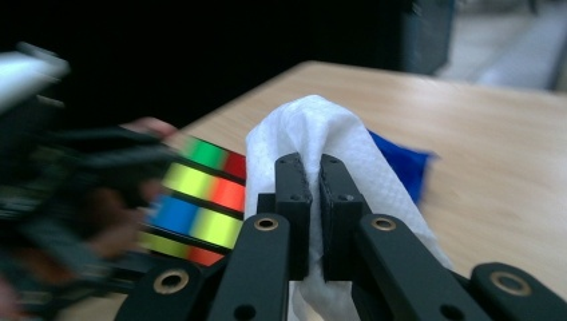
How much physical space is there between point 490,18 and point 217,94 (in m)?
2.723

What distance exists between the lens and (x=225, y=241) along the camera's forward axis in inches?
5.92

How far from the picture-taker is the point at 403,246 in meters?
0.061

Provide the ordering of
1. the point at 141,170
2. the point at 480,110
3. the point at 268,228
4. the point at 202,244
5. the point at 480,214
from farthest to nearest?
1. the point at 480,110
2. the point at 480,214
3. the point at 141,170
4. the point at 202,244
5. the point at 268,228

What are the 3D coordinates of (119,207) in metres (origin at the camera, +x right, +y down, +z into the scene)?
(-0.107, 0.031, 0.189)

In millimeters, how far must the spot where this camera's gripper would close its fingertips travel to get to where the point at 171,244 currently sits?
81

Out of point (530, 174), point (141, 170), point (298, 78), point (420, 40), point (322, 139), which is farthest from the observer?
point (420, 40)

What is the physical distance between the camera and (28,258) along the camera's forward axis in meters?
0.140

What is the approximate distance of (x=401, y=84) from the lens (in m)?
0.493

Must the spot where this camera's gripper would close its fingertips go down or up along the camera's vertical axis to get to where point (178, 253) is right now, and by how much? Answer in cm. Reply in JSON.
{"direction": "down", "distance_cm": 3.9}

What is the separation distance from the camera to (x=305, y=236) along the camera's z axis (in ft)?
0.258

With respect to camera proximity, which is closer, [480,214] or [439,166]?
[480,214]

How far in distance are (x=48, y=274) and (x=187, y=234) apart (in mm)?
69

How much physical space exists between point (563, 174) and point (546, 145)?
0.164ft

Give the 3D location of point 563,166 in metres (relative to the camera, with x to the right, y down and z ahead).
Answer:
(0.278, 0.005, 0.285)

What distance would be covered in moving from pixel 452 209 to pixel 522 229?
0.052m

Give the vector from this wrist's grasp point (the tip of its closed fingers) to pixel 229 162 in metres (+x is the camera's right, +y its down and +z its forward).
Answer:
(-0.042, -0.008, 0.068)

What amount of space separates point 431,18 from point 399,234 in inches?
73.01

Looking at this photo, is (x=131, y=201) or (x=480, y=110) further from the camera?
(x=480, y=110)

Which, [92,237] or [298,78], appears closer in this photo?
[92,237]

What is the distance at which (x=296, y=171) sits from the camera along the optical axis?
0.299ft

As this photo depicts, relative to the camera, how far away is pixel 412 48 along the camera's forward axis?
1.441 meters

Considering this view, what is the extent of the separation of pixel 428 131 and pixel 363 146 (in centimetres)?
31.5

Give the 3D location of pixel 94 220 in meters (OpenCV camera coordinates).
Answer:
(-0.117, 0.037, 0.180)

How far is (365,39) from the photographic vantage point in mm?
1360

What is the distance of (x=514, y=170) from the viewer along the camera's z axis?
0.962 feet

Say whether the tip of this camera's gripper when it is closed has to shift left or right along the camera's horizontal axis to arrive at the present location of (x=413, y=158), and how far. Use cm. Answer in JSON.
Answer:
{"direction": "right", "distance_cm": 11.8}
